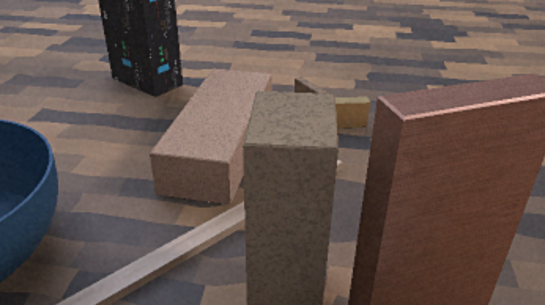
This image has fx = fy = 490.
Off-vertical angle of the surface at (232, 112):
90°
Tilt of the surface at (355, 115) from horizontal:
90°
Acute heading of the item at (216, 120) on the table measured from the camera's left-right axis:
79°
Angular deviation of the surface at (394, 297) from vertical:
0°
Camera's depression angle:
33°
